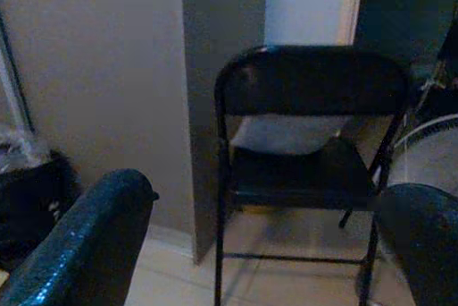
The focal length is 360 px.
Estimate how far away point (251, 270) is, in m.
1.126
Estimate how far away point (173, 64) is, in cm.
90.8
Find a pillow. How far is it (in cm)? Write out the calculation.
Pixel: (277, 134)
Endpoints: (236, 133), (332, 136)
Size in pixels = sqrt((332 - 236)^2 + (136 - 133)^2) = 96 px
True size: about 25.5 cm
Distance from the camera = focal length * true size / size in pixels = 360 * 25.5 / 96 = 95.6 cm
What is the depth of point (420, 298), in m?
0.083
